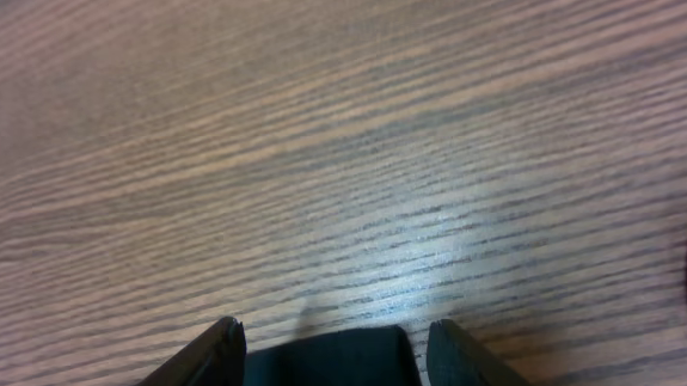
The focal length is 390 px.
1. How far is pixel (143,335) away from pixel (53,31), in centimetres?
My estimate is 18.5 cm.
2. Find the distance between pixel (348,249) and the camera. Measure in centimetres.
I'd say 13.2 cm.
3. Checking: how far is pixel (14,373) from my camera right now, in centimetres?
Maybe 14.9 cm.
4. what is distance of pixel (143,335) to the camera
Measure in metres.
Close to 0.141 m.
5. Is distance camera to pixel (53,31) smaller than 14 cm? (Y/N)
N
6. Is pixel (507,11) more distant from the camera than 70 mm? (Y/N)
Y
